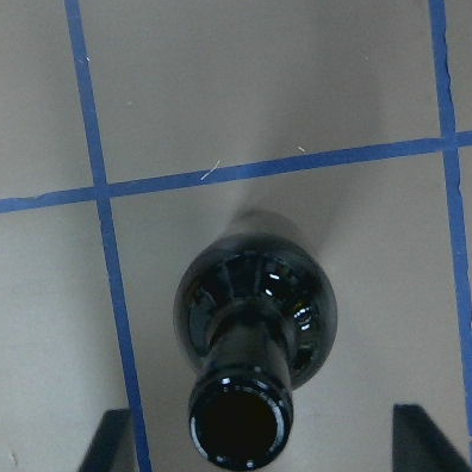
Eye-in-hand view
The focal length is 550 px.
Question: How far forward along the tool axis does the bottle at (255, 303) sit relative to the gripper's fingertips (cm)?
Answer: Around 5.0 centimeters.

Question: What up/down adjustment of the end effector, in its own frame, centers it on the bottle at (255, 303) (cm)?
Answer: Up: 2.5 centimeters.

